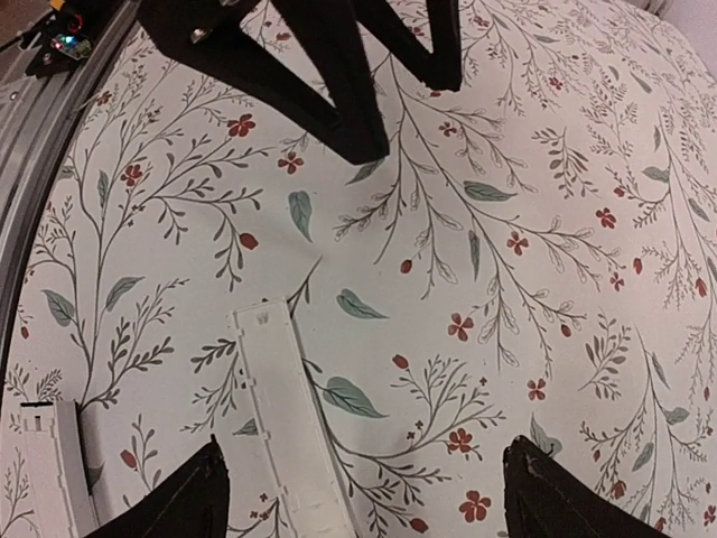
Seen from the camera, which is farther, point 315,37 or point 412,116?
point 412,116

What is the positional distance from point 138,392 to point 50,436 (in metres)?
0.054

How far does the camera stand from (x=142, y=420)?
160 mm

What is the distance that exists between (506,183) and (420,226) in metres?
0.067

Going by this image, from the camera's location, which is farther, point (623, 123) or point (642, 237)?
point (623, 123)

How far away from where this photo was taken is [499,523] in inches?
6.06

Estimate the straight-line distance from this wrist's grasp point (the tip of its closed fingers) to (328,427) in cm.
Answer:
8.0

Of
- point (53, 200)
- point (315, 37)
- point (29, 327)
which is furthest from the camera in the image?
point (53, 200)

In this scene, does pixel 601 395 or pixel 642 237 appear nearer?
pixel 601 395

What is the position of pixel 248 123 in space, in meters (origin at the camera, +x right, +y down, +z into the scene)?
(-0.071, -0.091, 0.225)

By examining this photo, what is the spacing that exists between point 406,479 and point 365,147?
147 mm

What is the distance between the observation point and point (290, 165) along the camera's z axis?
0.216 meters

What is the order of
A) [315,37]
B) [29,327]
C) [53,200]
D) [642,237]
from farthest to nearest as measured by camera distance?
[642,237] > [53,200] > [29,327] > [315,37]

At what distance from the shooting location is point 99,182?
205mm

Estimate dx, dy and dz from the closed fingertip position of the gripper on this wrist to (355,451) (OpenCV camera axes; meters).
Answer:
(-0.004, 0.034, 0.071)

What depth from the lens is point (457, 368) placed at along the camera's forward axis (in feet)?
0.596

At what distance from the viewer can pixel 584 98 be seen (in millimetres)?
264

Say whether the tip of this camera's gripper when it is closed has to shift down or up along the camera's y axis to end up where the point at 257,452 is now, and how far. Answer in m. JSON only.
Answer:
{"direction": "down", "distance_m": 0.035}

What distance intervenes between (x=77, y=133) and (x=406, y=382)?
0.281 metres

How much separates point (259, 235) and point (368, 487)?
13.8 cm

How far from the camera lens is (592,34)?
0.310 m

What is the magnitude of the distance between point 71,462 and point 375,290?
0.182 m

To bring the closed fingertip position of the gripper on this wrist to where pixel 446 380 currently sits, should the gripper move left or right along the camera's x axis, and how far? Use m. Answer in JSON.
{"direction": "right", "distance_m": 0.041}

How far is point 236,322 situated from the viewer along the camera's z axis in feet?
0.595

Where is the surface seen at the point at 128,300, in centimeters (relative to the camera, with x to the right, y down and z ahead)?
(-12.5, 1.9, 18.1)

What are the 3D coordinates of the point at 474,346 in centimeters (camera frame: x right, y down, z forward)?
(5.8, 4.1, 18.6)

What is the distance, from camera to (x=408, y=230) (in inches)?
8.12
